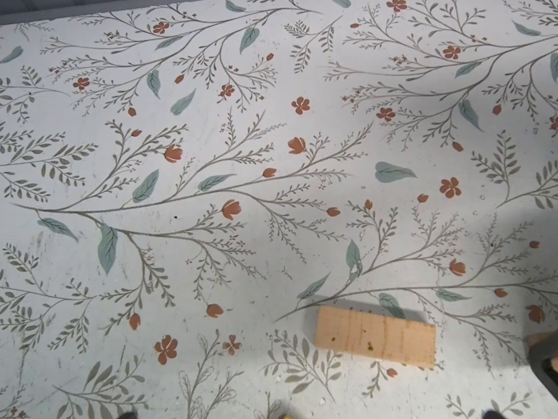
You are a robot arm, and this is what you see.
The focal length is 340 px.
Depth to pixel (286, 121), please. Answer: 30.4 cm or so.
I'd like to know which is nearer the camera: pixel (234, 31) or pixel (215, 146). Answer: Pixel (215, 146) is closer.
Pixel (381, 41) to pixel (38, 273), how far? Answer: Close to 34.6 cm.
